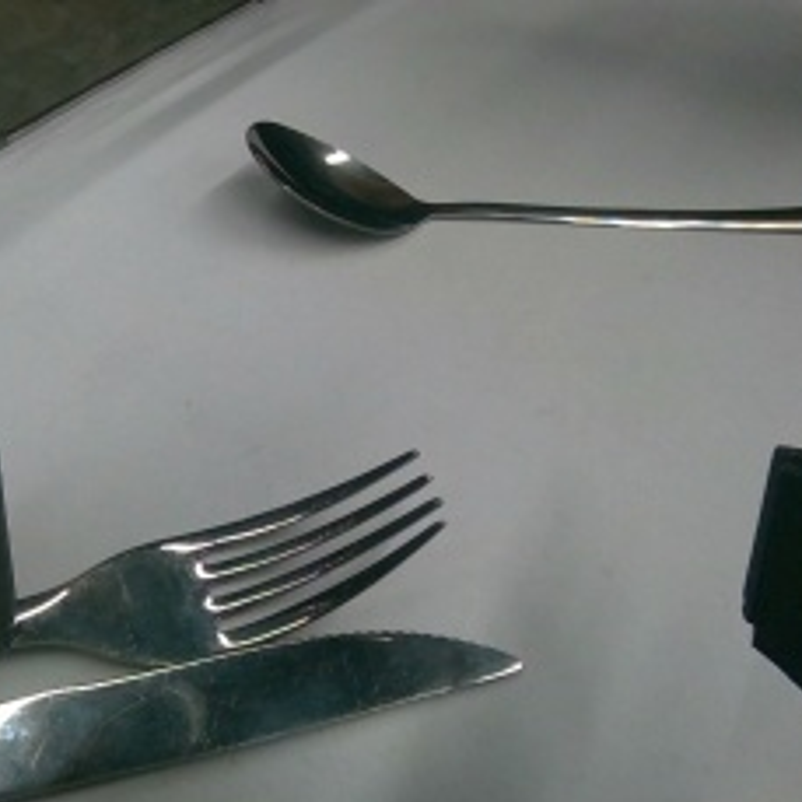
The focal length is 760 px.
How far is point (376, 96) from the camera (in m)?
0.249
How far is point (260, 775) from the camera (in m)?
0.119
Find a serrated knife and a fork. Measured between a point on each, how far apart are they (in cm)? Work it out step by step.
Serrated knife: pixel (47, 744), depth ≈ 11.6 cm
Fork: pixel (176, 604), depth ≈ 13.3 cm
Difference across the image ≈ 2.4 cm
Depth difference = 13.3 - 11.6 = 1.7 cm
Distance = √(difference across the image² + depth difference²) = √(2.4² + 1.7²) = 2.9 cm
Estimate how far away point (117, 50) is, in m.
0.228
